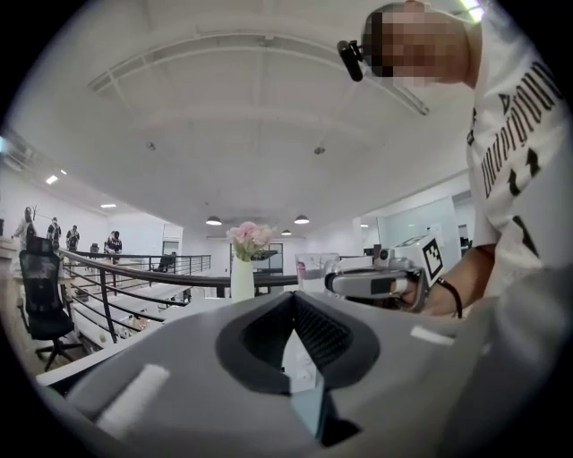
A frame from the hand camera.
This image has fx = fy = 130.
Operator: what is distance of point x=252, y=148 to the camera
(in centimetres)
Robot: That's 278 centimetres.
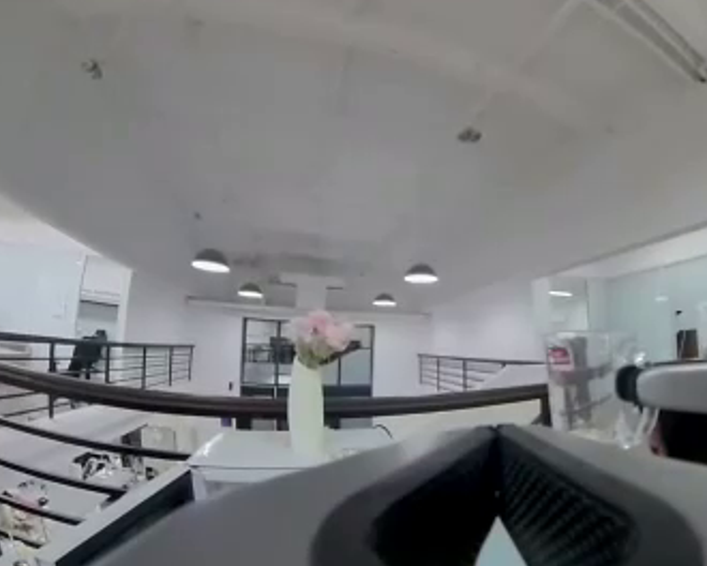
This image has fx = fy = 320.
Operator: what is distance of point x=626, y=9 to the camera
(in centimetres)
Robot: That's 129 centimetres.
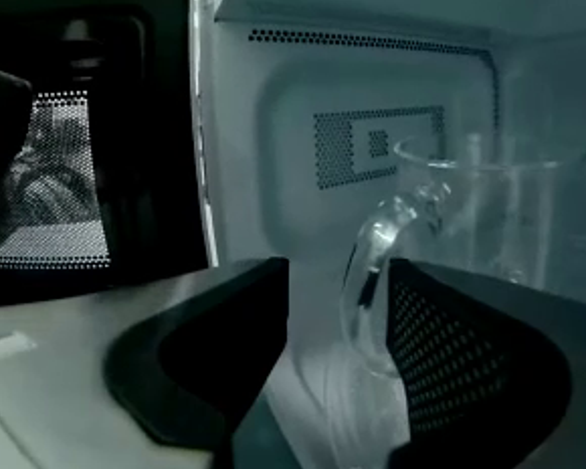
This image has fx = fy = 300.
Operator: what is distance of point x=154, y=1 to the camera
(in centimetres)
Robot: That's 12 centimetres.
